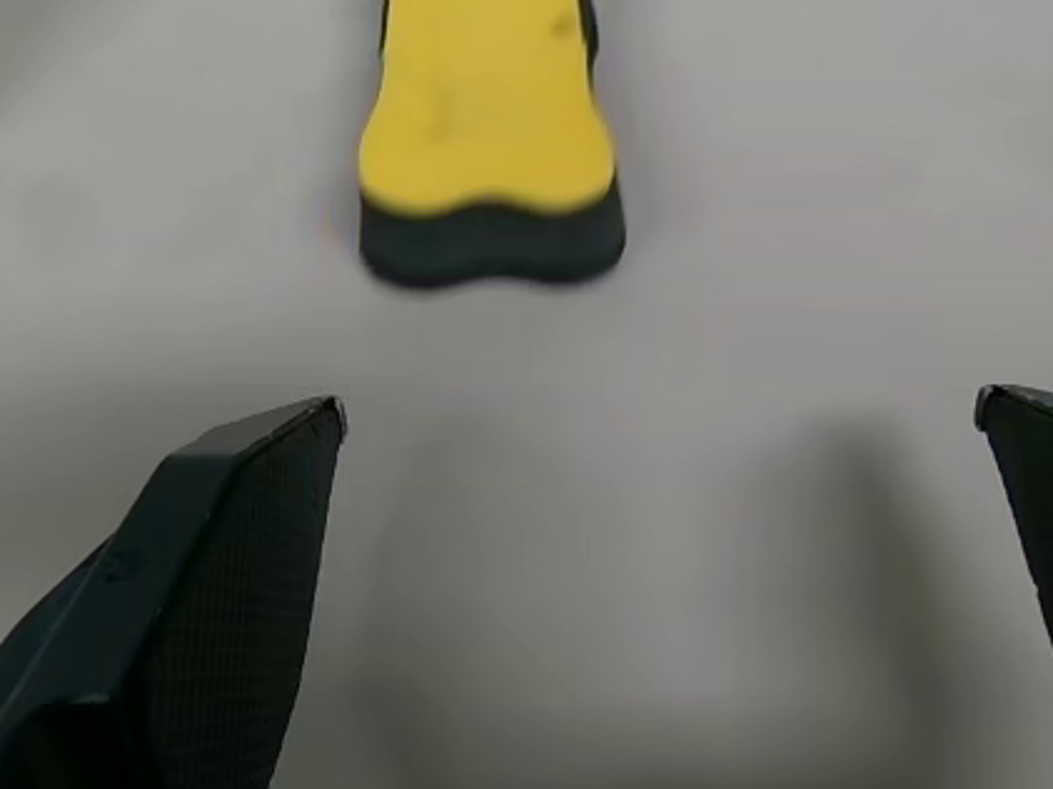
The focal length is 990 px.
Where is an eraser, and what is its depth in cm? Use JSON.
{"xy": [487, 98], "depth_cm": 14.6}
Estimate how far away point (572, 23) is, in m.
0.153
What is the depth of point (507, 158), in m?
0.142
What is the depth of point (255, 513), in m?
0.078
